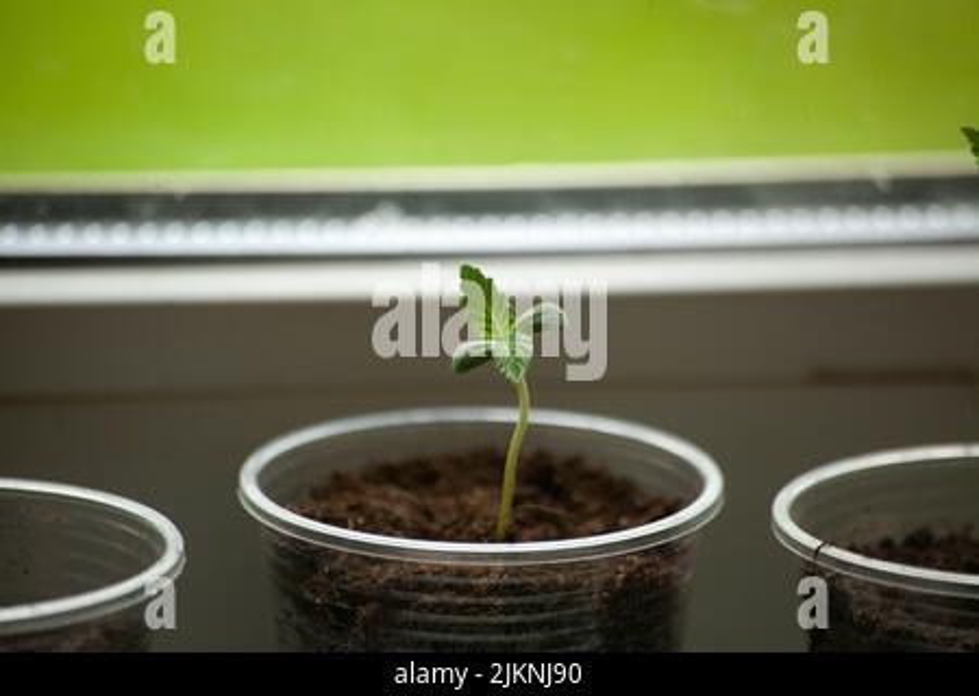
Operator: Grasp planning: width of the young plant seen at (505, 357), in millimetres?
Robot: 18 mm
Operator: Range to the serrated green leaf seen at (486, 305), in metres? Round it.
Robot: 0.31 m
